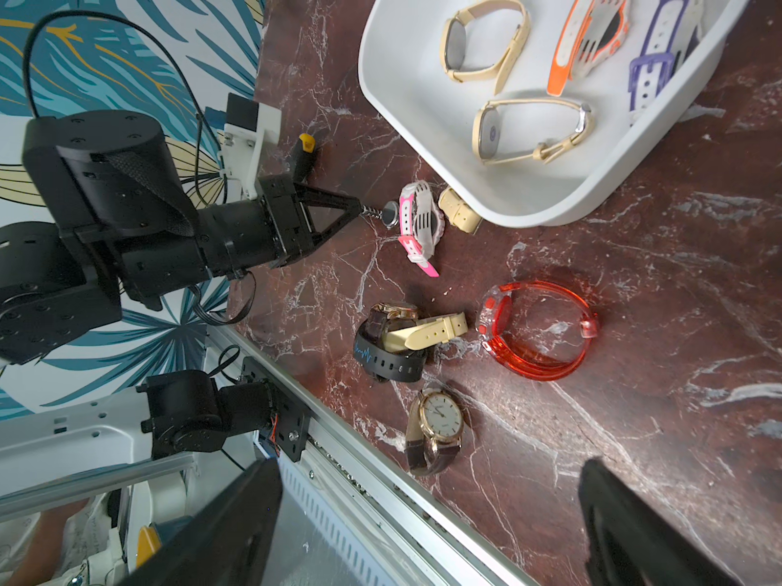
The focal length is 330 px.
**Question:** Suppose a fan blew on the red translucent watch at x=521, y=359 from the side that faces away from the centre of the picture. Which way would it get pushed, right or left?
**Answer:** left

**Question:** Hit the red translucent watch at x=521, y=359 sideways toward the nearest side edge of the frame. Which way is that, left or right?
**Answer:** right

